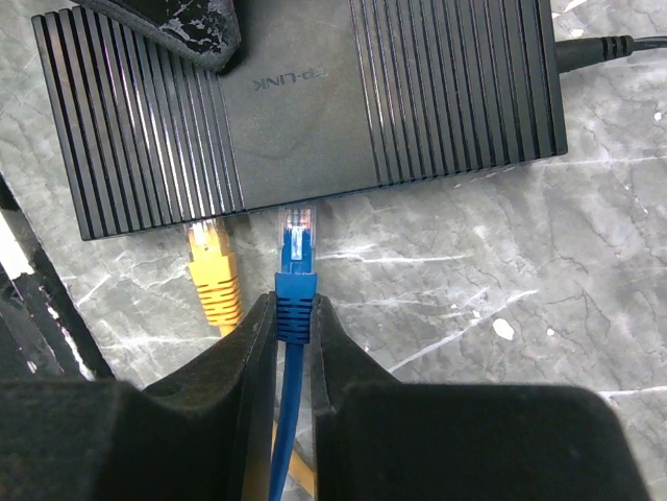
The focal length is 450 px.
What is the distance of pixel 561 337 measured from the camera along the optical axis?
0.510ft

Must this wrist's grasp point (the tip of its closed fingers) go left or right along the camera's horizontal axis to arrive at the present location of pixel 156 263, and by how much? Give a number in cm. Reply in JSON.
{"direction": "left", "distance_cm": 5.0}

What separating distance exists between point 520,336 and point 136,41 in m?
0.152

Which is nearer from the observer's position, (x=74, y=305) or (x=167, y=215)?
(x=167, y=215)

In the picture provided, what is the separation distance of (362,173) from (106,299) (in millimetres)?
105

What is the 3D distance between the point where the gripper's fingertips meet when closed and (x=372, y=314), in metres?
0.028

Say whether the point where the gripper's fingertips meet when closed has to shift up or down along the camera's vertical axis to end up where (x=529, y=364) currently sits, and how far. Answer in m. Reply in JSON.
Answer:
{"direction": "down", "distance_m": 0.021}

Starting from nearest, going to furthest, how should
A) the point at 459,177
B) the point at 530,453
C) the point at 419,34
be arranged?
1. the point at 530,453
2. the point at 419,34
3. the point at 459,177

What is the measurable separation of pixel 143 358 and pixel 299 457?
0.067m

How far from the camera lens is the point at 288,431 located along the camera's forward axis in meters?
0.144

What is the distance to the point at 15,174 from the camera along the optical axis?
157 millimetres

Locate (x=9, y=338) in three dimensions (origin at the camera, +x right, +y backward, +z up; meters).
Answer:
(-0.122, -0.164, -0.033)

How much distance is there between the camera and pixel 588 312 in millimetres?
154

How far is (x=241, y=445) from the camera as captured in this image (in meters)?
0.071

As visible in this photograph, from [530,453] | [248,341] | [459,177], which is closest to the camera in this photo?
[530,453]

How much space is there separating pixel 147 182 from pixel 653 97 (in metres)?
0.158

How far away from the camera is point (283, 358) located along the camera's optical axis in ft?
0.520

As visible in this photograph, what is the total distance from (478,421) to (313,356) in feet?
0.208

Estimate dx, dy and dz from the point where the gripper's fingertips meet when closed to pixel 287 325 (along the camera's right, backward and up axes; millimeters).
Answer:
(-2, 8, -5)

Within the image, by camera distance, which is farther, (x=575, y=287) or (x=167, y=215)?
(x=575, y=287)

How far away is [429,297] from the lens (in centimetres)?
15.6

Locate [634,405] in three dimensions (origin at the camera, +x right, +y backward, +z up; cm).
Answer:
(10.2, -15.7, -5.2)

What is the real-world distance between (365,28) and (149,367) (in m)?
0.135

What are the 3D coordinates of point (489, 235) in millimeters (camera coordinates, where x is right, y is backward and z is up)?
(51, -152, 5)

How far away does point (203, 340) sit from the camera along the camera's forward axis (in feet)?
0.529

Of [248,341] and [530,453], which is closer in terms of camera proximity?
[530,453]

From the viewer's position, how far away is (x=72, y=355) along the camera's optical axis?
0.536 ft
